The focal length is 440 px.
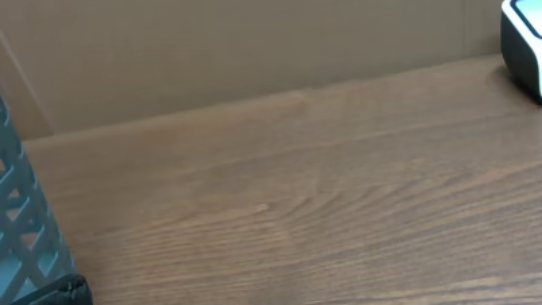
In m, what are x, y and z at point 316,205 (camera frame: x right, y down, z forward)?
(0.041, 0.047, 0.389)

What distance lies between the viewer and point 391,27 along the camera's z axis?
1.900 feet

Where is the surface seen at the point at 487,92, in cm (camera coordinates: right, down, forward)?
(25.1, -6.9, 48.2)

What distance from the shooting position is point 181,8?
611 mm

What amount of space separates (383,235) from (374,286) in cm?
5.1

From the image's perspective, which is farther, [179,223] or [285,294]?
[179,223]

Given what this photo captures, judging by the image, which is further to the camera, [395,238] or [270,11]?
[270,11]

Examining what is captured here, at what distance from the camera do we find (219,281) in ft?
1.120

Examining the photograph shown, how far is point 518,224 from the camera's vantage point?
12.08 inches

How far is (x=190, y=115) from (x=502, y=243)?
450 mm

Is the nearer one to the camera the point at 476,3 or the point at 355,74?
the point at 476,3

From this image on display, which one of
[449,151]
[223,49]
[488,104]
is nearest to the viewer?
[449,151]

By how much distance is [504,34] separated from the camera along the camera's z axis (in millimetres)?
481

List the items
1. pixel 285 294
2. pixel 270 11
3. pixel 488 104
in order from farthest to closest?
1. pixel 270 11
2. pixel 488 104
3. pixel 285 294

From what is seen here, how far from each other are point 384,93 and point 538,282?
1.058 ft

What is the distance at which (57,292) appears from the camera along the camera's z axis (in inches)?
3.50

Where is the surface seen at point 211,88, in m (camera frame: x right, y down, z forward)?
(-0.088, -0.096, 0.667)

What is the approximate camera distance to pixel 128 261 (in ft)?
1.286

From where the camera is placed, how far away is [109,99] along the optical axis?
70.3 centimetres

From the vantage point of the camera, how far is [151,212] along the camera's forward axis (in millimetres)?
447

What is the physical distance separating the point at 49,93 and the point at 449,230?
63.7cm

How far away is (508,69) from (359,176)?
0.254 metres

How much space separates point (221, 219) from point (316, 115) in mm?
196
